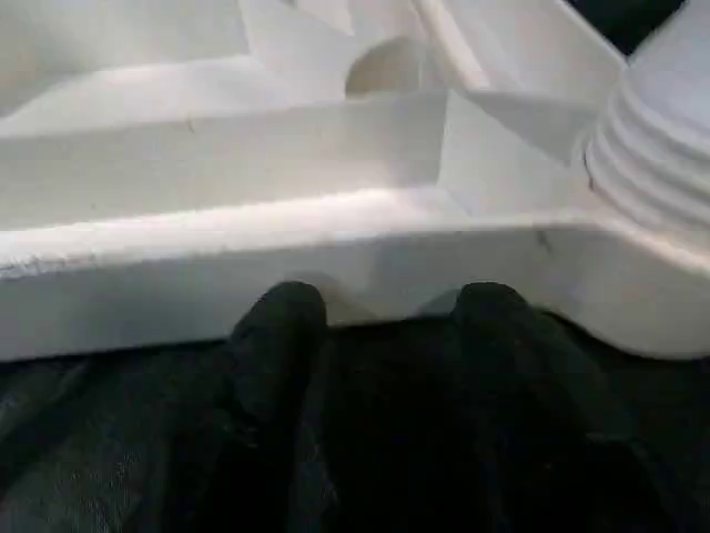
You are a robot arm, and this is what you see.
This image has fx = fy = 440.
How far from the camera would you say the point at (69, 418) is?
Around 131 mm.
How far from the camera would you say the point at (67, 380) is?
Around 138 mm.
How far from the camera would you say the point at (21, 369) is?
Around 141 mm.
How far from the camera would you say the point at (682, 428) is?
Around 117 mm.
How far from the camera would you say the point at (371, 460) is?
Around 111 mm.
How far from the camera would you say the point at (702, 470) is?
Around 111 mm.
